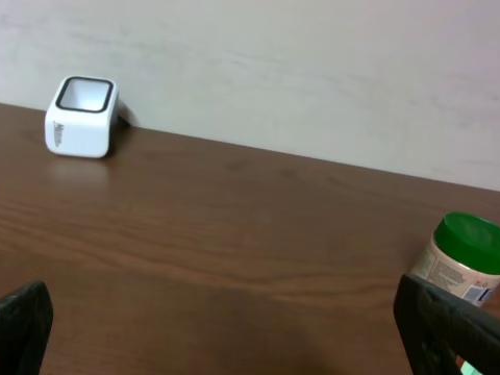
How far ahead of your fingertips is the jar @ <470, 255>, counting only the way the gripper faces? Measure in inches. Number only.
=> 7.0
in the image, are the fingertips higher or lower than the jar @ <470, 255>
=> lower
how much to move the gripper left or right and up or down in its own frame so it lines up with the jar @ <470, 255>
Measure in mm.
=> right by 226, down by 112
